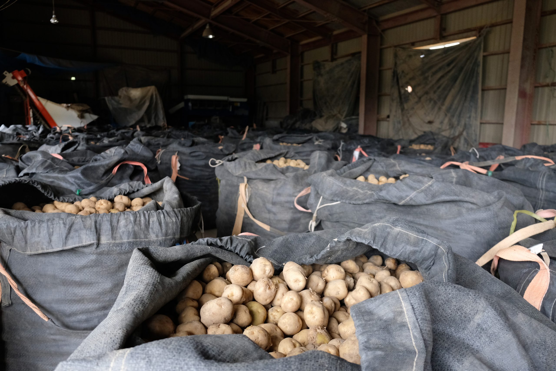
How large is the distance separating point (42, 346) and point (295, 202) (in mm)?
1287

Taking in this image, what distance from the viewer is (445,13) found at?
6094mm

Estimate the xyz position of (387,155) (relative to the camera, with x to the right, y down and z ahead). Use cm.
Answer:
(98, -27, 347)

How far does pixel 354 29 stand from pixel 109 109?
22.1 feet

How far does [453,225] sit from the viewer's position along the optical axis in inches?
60.9

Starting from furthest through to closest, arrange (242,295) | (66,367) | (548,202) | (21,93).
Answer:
(21,93), (548,202), (242,295), (66,367)

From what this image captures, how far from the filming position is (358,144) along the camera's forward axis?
4.28m

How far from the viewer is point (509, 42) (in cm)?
532

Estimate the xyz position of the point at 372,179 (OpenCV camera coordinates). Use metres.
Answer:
(0.54, -0.03, 2.21)

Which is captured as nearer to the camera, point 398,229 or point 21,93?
point 398,229

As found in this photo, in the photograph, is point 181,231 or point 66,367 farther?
point 181,231

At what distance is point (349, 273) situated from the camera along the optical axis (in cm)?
118

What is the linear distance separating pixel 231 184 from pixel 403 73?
529 cm

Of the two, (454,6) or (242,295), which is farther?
(454,6)

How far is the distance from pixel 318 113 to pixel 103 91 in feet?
20.5

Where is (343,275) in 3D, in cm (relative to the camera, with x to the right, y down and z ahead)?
(19, 26, 111)

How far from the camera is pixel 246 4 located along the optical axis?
27.3 ft

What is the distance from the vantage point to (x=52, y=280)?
1236 millimetres

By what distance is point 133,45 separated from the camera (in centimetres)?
1135

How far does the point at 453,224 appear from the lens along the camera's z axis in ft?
5.08

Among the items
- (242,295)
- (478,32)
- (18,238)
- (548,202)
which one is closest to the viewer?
(242,295)

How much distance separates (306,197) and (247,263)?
104cm

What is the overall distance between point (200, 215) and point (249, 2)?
742cm
